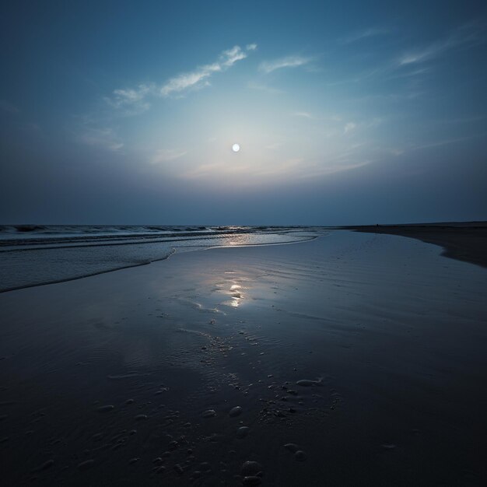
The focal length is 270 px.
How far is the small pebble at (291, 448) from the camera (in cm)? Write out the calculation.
Opposite edges: (283, 445), (299, 450)
Physical span ≈ 12.5 cm
Span in the image = sqrt((299 - 283)^2 + (450 - 445)^2) = 17 px
Distance from the camera = focal length * physical span / span in the image = 270 * 12.5 / 17 = 198.5 cm
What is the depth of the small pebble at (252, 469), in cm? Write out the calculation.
Opposite edges: (241, 468), (261, 468)
Physical span ≈ 14.6 cm
Span in the image = 261 - 241 = 20 px
Distance from the camera = focal length * physical span / span in the image = 270 * 14.6 / 20 = 197.1 cm
